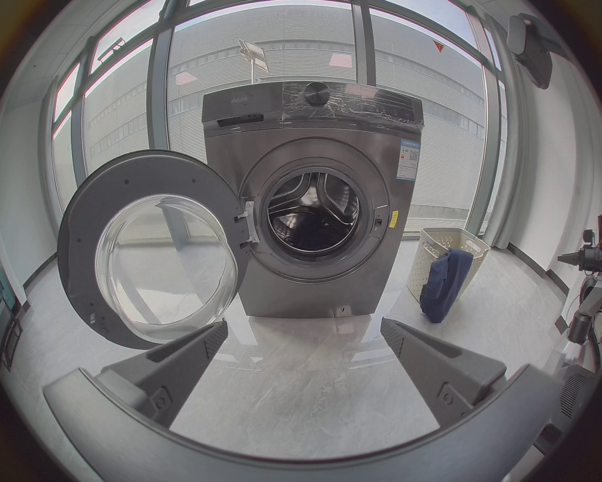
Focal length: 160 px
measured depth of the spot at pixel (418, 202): 49.0 inches
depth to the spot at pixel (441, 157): 40.9 inches
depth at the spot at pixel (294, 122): 13.0 inches
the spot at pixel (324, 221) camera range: 30.1 inches
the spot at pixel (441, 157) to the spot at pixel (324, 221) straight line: 51.6 inches
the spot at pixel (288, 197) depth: 27.5 inches
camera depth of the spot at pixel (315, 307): 25.2 inches
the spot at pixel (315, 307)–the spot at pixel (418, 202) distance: 51.7 inches
